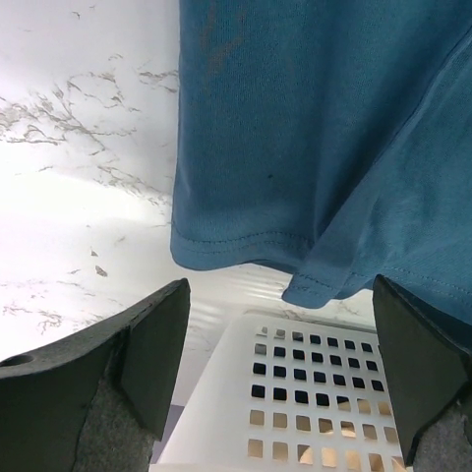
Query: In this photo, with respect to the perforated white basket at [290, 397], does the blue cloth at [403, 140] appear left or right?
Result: right
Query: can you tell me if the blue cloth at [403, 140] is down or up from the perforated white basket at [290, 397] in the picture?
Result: up
